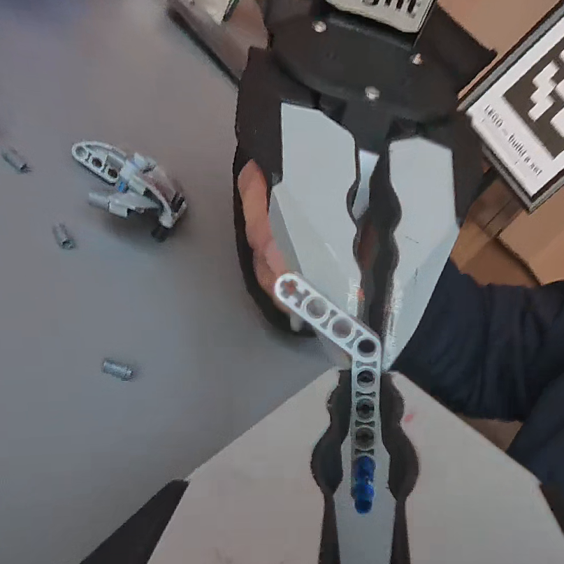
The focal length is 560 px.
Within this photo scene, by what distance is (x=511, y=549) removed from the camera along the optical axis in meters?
0.071

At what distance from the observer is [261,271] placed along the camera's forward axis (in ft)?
0.909

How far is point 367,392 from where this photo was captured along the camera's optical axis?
0.135 meters

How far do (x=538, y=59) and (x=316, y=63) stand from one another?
990 mm

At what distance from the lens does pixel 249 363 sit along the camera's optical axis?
0.903 ft

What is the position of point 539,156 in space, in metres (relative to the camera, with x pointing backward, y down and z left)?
(-1.041, -0.215, -0.469)

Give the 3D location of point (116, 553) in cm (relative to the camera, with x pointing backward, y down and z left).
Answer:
(-7.9, 3.9, 2.4)

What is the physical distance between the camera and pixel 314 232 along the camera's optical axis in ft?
0.575

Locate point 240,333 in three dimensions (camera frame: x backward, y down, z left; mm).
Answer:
(-290, 29, 19)

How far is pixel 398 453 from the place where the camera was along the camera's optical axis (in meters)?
0.103

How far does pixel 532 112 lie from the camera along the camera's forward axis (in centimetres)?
105.5

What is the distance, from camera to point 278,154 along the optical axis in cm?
19.7

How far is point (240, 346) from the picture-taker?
0.924 ft

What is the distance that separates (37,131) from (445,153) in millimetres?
204
